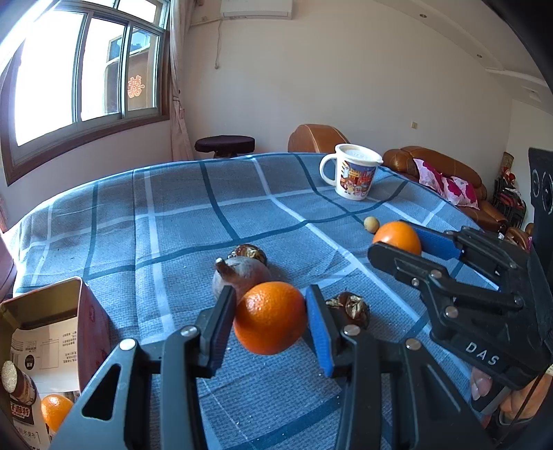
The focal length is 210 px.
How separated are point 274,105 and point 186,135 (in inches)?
40.94

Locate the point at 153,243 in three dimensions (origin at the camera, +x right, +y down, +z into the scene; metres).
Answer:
(-0.148, 0.009, 0.240)

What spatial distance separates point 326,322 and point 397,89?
292.8cm

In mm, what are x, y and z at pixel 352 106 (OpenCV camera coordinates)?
(957, -1520, 1985)

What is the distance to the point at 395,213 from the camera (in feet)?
1.186

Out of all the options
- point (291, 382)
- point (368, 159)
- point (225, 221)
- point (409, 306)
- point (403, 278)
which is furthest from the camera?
point (368, 159)

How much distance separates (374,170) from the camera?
14.32 inches

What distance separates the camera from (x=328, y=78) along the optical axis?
1.823 m

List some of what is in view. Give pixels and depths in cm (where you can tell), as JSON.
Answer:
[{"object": "brown sofa", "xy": [432, 163], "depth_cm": 195.8}, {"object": "brown pear-shaped fruit", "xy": [238, 277], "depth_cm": 15.9}, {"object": "open tin box", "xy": [52, 312]}, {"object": "blue checked cloth", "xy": [180, 222], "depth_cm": 28.6}]

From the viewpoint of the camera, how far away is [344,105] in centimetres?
198.7

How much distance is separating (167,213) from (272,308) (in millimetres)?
262

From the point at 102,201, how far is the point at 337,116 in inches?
97.84

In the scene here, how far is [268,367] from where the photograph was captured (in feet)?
0.447

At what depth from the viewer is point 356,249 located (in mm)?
261

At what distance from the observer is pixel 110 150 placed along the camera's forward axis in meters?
1.091

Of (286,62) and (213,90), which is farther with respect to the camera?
(213,90)

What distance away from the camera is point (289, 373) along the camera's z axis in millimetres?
133

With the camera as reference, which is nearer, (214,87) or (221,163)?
(221,163)
